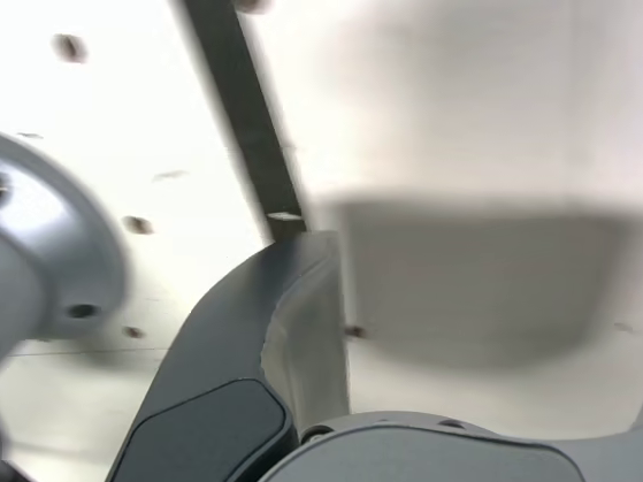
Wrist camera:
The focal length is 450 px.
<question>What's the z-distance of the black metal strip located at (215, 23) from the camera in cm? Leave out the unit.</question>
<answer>13.2</answer>
